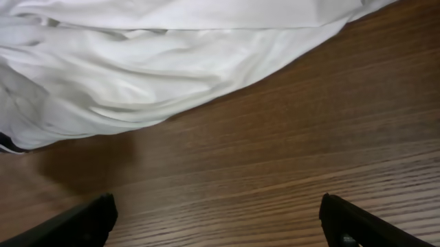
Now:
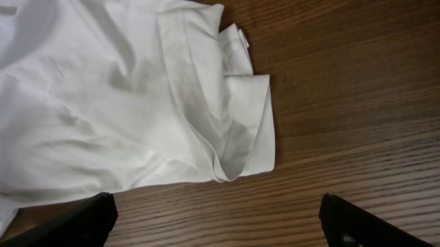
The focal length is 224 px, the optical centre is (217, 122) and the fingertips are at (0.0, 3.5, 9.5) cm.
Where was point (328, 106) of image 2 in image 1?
[329, 127]
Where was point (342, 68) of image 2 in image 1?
[341, 93]
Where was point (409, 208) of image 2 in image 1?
[411, 228]
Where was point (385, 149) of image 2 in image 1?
[385, 169]
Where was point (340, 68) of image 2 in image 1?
[340, 93]
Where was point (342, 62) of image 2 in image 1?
[341, 86]
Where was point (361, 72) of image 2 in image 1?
[359, 96]
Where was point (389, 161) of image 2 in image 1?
[390, 181]
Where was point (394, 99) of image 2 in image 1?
[392, 121]
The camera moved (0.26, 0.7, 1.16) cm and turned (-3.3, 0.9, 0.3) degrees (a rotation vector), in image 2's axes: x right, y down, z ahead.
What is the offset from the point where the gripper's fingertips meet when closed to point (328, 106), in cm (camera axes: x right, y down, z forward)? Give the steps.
Match in image 1: (329, 127)
Lens distortion: small
With the camera's turn undone = (329, 127) rotated by (3.3, -0.9, -0.3) degrees = (325, 114)
Parallax in y = 114 - 106 = 8 px, too small to triangulate
Depth ≈ 19.8 cm
Right of the camera = (x - centre x) * depth / focal length = (328 - 217) * 19.8 / 224 = 9.8 cm
Down from the camera = (y - centre y) * depth / focal length = (106 - 122) * 19.8 / 224 = -1.4 cm
From the fingertips = (right, down, depth) - fingertips = (9.8, -1.4, 19.8) - (0.0, 3.5, 9.5) = (9.8, -4.9, 10.3) cm
If I closed now, would that point be between the fingertips? no
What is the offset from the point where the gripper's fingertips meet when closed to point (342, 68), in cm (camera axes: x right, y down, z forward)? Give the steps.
Match in image 1: (341, 93)
Lens distortion: small, but the parallax is too slight for a reliable depth
Depth ≈ 19.1 cm
Right of the camera = (x - centre x) * depth / focal length = (342 - 217) * 19.1 / 224 = 10.7 cm
Down from the camera = (y - centre y) * depth / focal length = (68 - 122) * 19.1 / 224 = -4.6 cm
From the fingertips = (right, down, depth) - fingertips = (10.7, -4.6, 19.1) - (0.0, 3.5, 9.5) = (10.7, -8.1, 9.6) cm
If I closed now, would that point be between the fingertips? no
